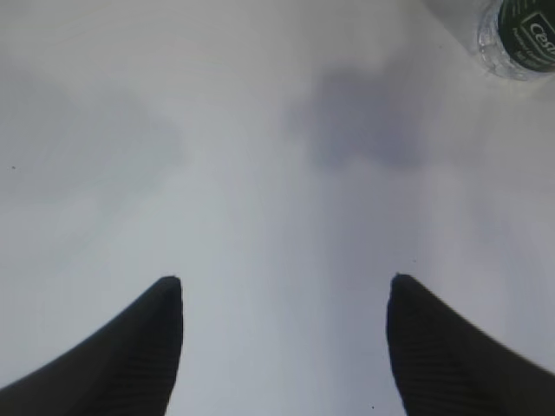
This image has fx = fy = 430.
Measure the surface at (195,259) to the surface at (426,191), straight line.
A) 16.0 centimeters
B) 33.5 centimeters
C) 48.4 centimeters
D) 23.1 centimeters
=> A
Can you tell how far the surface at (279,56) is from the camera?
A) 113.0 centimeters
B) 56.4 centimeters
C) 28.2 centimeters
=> C
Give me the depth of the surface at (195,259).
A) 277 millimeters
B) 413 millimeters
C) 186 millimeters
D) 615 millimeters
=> A
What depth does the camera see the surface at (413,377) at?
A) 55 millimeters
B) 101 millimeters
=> B
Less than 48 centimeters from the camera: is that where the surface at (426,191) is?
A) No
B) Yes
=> B
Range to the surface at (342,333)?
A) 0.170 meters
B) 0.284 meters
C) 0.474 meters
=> B
